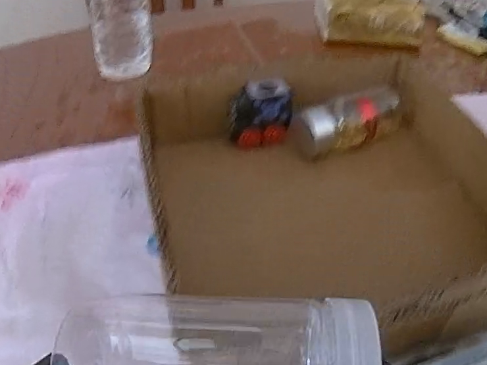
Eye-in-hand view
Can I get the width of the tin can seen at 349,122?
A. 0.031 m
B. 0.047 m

B

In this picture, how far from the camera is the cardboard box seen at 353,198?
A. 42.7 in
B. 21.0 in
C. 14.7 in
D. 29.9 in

C

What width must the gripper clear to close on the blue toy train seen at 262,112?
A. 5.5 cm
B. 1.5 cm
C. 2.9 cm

A

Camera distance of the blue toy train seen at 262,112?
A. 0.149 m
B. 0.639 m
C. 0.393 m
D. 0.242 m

C

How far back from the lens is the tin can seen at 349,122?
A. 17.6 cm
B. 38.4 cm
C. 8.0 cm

B

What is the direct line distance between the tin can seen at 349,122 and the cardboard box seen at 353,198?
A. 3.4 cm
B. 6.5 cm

B

